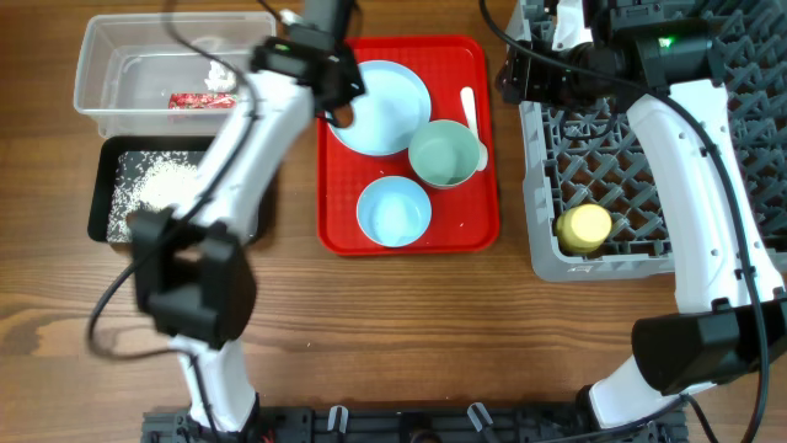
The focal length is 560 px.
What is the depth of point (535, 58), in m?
0.614
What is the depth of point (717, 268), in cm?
41.7
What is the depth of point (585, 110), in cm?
64.7
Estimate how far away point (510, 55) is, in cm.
63.3
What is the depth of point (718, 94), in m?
0.443
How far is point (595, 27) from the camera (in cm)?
53.9
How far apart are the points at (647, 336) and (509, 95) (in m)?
0.300
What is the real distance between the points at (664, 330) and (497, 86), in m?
0.364
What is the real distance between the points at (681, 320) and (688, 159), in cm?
12.4
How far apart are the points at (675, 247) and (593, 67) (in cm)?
17.1
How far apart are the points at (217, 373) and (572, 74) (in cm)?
47.6
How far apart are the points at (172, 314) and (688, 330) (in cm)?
42.4
